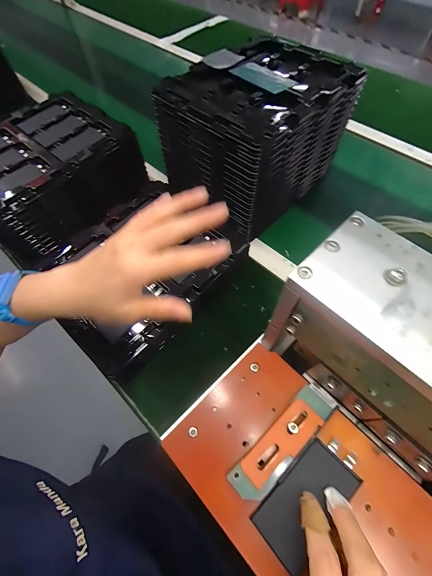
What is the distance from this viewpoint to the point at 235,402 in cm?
26.2

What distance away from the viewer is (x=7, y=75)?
2.549 feet

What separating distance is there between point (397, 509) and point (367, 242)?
0.22m

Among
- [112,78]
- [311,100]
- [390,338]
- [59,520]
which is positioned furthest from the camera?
[112,78]

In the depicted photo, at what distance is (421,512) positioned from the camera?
217mm

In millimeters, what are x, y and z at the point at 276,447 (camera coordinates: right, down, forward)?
(52, 138, 231)

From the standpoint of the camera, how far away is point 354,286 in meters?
0.17

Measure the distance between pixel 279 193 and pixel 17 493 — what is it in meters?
0.48

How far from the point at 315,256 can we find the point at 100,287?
0.552 ft

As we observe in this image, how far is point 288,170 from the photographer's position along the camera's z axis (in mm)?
419

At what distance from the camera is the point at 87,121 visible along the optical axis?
483 mm

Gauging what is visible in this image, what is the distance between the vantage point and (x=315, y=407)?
9.72 inches

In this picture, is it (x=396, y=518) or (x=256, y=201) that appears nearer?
(x=396, y=518)

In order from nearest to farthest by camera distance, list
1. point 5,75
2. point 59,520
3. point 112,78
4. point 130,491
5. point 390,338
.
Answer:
point 390,338 < point 59,520 < point 130,491 < point 5,75 < point 112,78

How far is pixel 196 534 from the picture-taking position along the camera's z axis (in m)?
0.41

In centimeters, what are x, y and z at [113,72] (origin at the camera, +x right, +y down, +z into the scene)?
(-40.6, -85.5, 105.4)

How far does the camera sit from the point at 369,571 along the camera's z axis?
0.16m

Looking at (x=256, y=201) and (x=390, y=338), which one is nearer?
(x=390, y=338)

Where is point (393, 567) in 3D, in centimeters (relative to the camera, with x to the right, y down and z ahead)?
(13.3, 20.9, 20.0)

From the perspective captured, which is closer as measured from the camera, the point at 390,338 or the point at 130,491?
the point at 390,338

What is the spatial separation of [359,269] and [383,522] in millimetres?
207

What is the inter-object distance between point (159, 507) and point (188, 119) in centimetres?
59.4

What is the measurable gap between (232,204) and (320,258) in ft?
0.98
